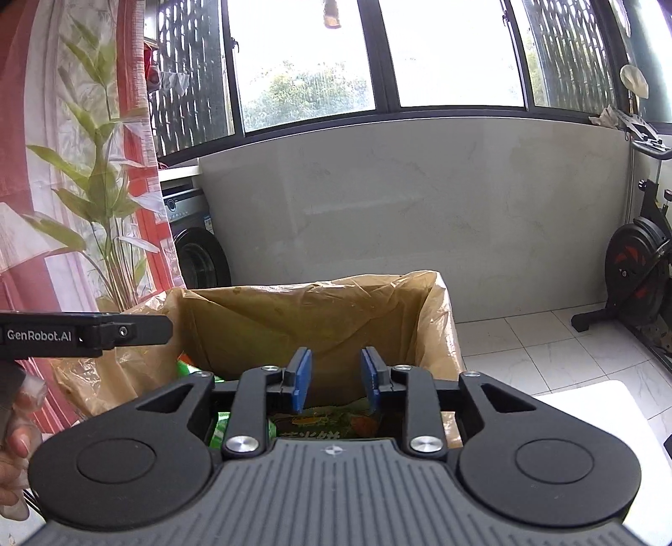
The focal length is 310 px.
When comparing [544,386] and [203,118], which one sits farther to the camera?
[203,118]

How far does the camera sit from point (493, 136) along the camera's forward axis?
1.146 meters

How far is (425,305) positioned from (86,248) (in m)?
0.656

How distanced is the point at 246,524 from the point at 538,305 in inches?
68.69

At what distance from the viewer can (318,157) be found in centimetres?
128.4

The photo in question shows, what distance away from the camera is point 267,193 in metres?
1.368

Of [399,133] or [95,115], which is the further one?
[399,133]

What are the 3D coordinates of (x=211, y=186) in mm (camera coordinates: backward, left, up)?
(-1386, 587, 440)

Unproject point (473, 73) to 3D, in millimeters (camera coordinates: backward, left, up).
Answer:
(-1173, -678, 990)

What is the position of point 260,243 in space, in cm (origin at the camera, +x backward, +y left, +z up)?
(-145.9, 34.7, 16.1)

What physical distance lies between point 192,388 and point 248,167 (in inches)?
55.52

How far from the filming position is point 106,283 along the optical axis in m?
0.555

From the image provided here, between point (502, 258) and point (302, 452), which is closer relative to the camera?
point (302, 452)

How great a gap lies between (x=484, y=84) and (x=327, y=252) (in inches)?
45.27

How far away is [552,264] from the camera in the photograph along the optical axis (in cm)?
130.5

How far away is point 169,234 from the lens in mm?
759

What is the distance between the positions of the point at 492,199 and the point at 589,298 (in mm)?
855

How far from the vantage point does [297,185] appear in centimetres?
134.0

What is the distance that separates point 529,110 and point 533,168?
1.062 feet

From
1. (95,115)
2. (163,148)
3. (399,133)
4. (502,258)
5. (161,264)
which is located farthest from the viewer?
(163,148)

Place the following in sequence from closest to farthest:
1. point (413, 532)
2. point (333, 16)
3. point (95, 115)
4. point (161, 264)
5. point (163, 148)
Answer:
point (413, 532) → point (95, 115) → point (161, 264) → point (333, 16) → point (163, 148)

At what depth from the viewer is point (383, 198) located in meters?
1.314

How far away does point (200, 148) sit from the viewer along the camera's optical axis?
4.664 ft
